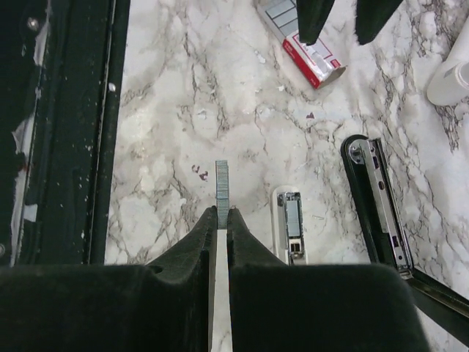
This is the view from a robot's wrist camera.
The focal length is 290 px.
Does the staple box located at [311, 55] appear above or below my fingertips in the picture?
Above.
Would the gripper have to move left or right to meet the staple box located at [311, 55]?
Right.
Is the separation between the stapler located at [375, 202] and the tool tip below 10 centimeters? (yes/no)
No.
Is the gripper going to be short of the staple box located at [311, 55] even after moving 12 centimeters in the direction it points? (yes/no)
Yes.
